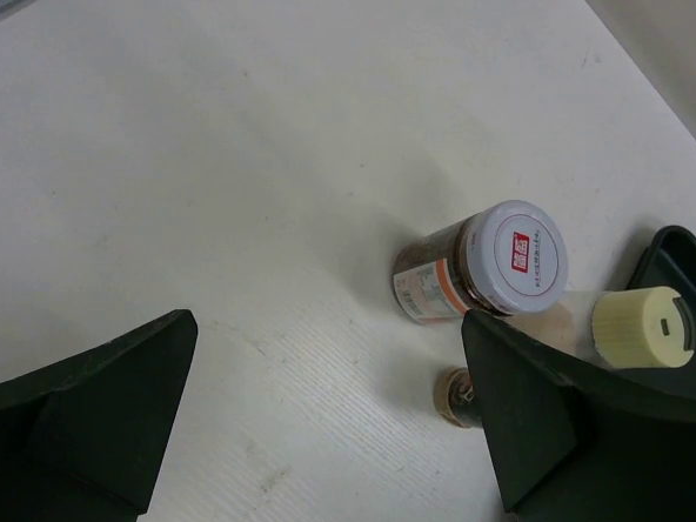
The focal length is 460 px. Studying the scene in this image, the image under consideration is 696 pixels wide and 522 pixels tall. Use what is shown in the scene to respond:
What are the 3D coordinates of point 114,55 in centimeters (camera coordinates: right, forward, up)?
(-13.9, 27.1, 12.2)

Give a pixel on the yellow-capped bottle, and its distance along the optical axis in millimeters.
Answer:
[638, 328], 254 millimeters

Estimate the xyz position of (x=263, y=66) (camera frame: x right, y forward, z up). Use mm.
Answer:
(-57, 310, 131)

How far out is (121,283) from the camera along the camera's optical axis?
0.25m

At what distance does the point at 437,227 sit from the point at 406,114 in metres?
0.09

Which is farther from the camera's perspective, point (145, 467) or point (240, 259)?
point (240, 259)

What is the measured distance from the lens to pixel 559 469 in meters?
0.08

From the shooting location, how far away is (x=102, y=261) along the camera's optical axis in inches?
9.72

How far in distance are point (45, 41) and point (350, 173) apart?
196mm

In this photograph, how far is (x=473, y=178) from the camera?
0.36 m

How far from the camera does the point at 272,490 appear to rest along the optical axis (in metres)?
0.26

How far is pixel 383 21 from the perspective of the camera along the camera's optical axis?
1.182ft

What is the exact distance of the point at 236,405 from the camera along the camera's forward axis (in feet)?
0.85

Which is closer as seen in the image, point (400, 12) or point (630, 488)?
point (630, 488)

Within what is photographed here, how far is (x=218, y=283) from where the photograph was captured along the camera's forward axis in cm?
27.0

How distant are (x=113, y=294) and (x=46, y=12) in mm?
168

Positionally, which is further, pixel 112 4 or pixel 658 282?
pixel 658 282

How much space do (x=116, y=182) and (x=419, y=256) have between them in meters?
0.18

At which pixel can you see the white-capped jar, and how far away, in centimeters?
(492, 263), 23.3 centimeters
